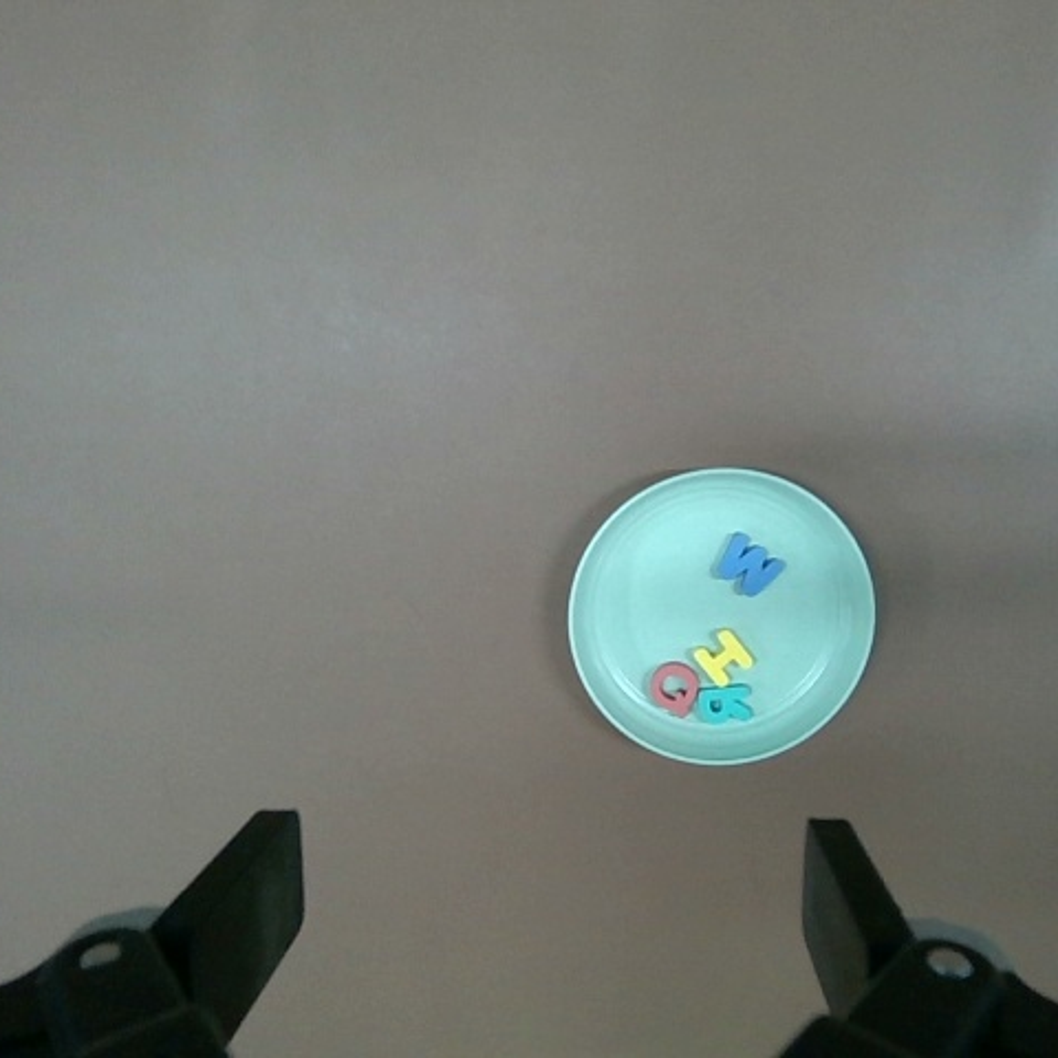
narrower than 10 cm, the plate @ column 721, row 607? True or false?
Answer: False.
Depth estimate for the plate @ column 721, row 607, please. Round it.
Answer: The plate @ column 721, row 607 sits 58 cm from the camera.
